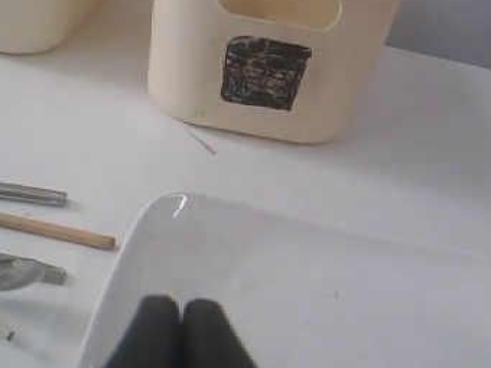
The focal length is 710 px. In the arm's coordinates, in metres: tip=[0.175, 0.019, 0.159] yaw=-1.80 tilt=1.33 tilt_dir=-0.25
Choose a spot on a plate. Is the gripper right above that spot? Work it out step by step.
Plate: pixel (371, 360)
Where the gripper would land: below the image
Offset right in the image ≈ 0.115 m
Offset up in the image ≈ 0.154 m
Image right, in the arm's axes = (cos(yaw), sin(yaw)) = (cos(-1.80), sin(-1.80)) = (-0.227, -0.974)
Image up, in the arm's axes = (-sin(yaw), cos(yaw)) = (0.974, -0.227)
Move = offset right × image right + offset up × image up = 0.115 × (-0.227, -0.974) + 0.154 × (0.974, -0.227) = (0.124, -0.147) m
New position = tip + move = (0.175, 0.019) + (0.124, -0.147) = (0.299, -0.128) m
Length of the move = √(0.124² + (-0.147)²) = 0.192 m
Lined up (within 0.02 m)? 0.192 ≥ 0.02, so no
